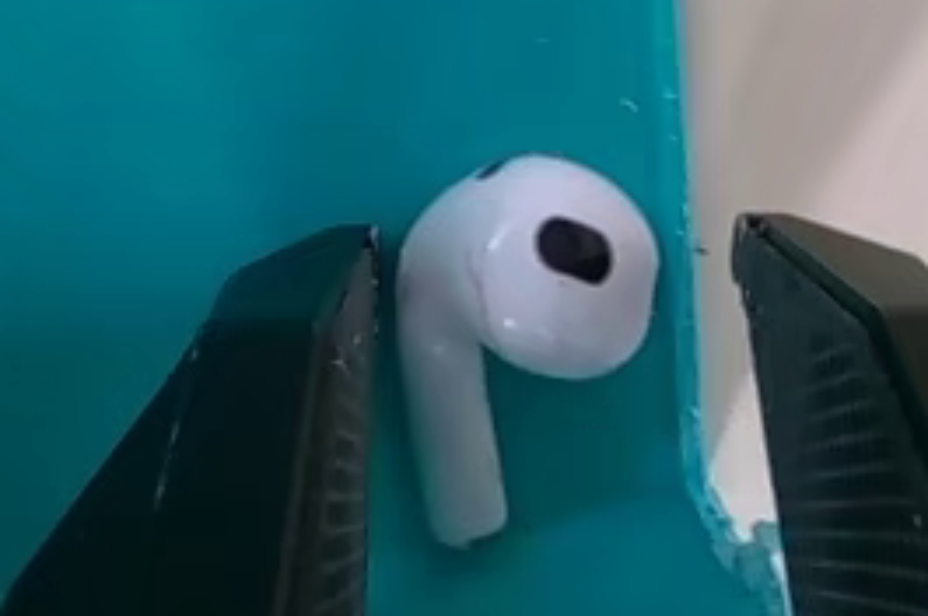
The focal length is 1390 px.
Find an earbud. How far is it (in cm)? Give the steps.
Pixel: (530, 264)
Endpoints: (411, 437), (608, 179)
Apparent size = √((608 - 411)² + (437 - 179)²) = 325 px
True size ≈ 2.5 cm
Depth = focal length × true size / apparent size = 1390 × 2.5 / 325 = 10.7 cm
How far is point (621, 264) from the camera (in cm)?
10.3
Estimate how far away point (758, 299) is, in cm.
9.0
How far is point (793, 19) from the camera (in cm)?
11.0
